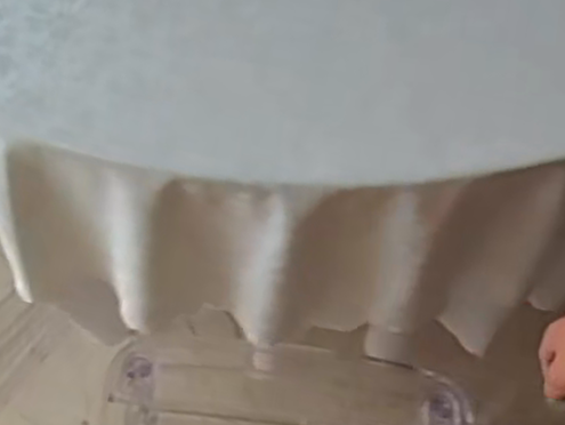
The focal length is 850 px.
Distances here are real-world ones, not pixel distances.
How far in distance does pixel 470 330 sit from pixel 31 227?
24.20 inches

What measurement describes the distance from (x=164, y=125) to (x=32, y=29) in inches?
7.36

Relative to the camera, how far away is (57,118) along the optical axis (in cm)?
79.2

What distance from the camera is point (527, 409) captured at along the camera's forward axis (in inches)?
59.85

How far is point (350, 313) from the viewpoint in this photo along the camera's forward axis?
1.239m

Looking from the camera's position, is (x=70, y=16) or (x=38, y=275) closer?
(x=70, y=16)

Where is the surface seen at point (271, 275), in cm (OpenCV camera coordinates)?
(-1.3, 6.7, 91.9)

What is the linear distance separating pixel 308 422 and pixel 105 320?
0.308m

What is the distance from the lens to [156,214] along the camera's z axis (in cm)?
82.1

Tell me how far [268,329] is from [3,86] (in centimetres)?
40.8

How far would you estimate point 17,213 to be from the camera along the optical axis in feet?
2.992

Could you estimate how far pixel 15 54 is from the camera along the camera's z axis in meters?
0.830

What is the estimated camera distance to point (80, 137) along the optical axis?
2.554ft

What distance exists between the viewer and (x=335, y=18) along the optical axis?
0.918 m

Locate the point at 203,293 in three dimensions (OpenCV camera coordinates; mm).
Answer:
(-89, 89, 954)

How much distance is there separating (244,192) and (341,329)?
52.0cm

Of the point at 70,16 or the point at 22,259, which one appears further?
the point at 22,259

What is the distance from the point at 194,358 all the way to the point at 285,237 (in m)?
0.268

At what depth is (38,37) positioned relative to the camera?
0.842 m

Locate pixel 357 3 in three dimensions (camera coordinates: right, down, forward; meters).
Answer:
(0.082, -0.229, 0.925)
